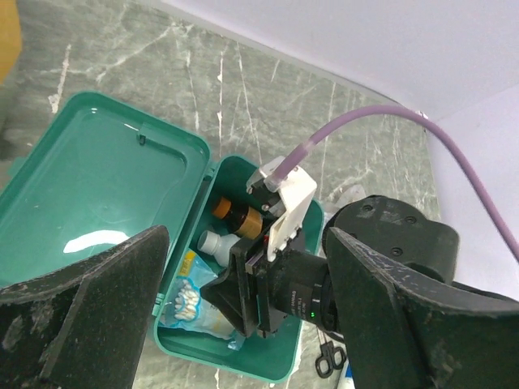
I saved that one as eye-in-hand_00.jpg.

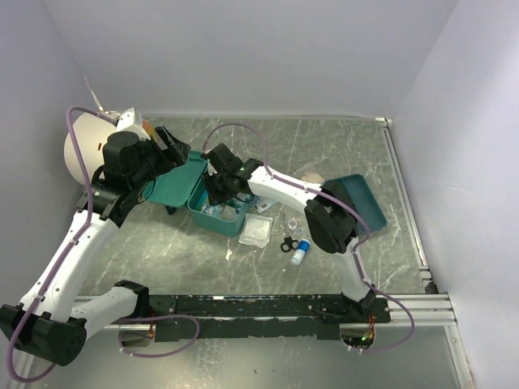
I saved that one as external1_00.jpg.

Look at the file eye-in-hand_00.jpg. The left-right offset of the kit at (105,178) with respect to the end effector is 16.3 cm left.
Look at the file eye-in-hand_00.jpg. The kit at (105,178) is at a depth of 33.0 cm.
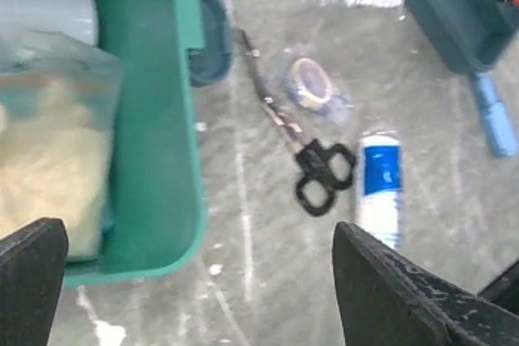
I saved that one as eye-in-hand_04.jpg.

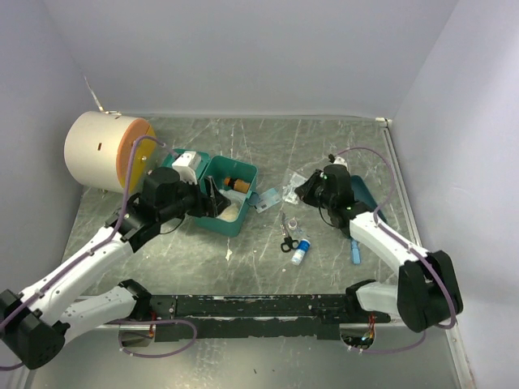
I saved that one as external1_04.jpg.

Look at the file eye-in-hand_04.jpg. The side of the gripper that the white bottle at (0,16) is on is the left.
